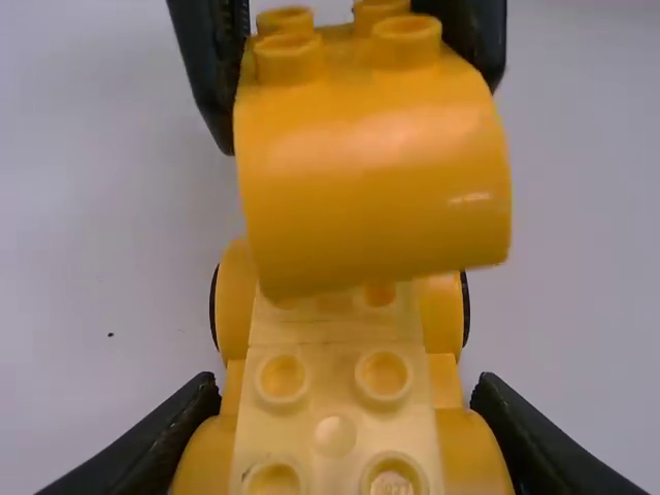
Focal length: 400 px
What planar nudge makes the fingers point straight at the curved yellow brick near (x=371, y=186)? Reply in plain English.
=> 0.1 inches right and 2.3 inches up in the tool frame.
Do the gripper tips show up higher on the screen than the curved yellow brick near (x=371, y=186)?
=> No.
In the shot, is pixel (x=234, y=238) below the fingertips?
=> No.
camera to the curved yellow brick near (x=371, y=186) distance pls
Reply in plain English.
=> Roughly 2.0 inches from the viewpoint.
